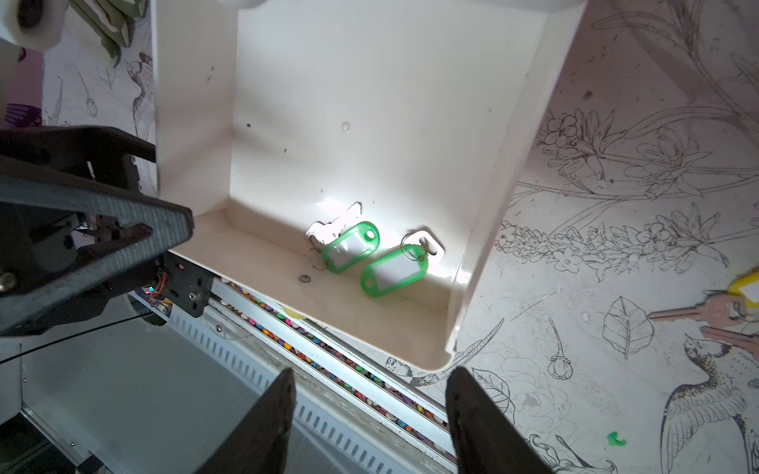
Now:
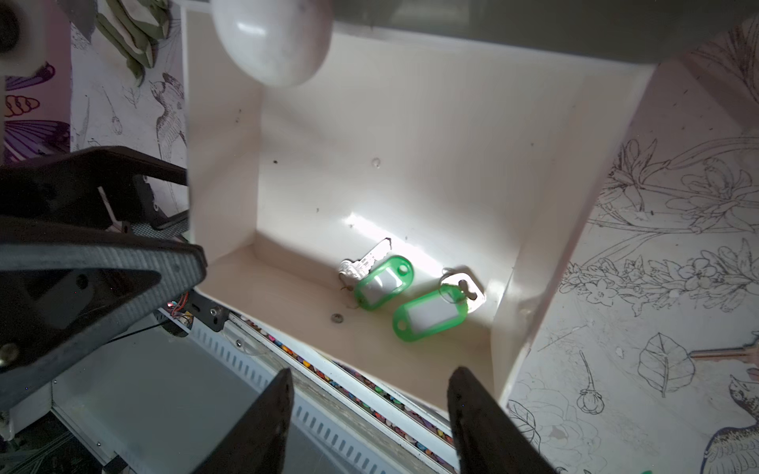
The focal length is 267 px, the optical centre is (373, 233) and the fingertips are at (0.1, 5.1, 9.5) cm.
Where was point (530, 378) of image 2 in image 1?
[504, 347]
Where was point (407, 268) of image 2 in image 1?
[374, 234]
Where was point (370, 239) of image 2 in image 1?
[340, 203]
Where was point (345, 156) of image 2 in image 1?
[316, 121]
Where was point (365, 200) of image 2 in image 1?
[335, 165]
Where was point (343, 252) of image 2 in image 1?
[313, 217]
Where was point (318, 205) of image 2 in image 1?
[289, 172]
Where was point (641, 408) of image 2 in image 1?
[607, 371]
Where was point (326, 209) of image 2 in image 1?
[297, 176]
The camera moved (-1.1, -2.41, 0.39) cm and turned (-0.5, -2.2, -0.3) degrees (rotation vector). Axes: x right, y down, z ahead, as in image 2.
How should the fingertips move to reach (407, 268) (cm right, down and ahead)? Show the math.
Same point in image 1: (374, 234)
Lens distortion: small
With the camera's turn undone = (374, 234) rotated by (0.5, 2.2, 0.3) degrees = (384, 232)
Disparity in y = 232 - 268 = -36 px
Pixels from centre = 232 - 233 = -1 px
Depth = (focal length · move down - pixels from centre · move ahead) / disparity = (267 · (-2.41) - (-1) · 0.39) / (-36) = (-643.47 - (-0.39)) / (-36) = -643.08 / (-36) = 17.9 cm
Right of the camera = (x - centre x) · depth / focal length = (407 - 373) · 17.9 / 267 = 2.3 cm
Down from the camera = (y - centre y) · depth / focal length = (268 - 233) · 17.9 / 267 = 2.3 cm
From the fingertips = (right, down, depth) - fingertips = (2.3, 2.3, 17.9) - (0.1, 5.1, 9.5) = (2.2, -2.8, 8.4) cm
Between the fingers? no
